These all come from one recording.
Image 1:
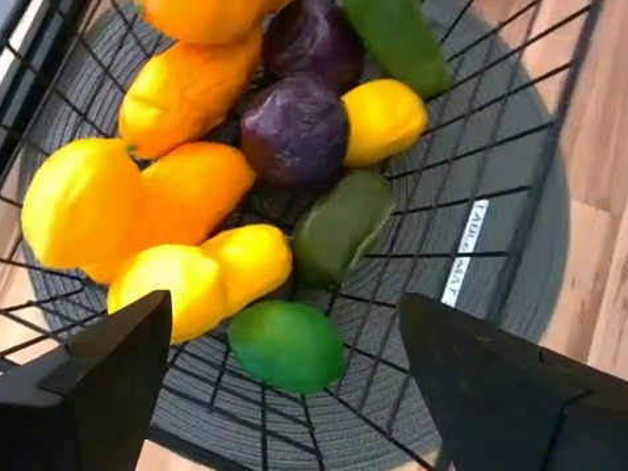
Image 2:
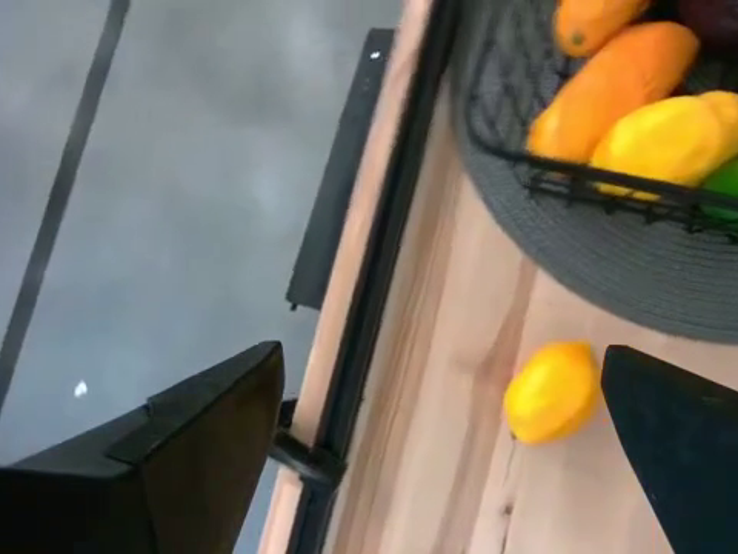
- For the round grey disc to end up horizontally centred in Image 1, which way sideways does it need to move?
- Right
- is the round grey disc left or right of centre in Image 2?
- Right
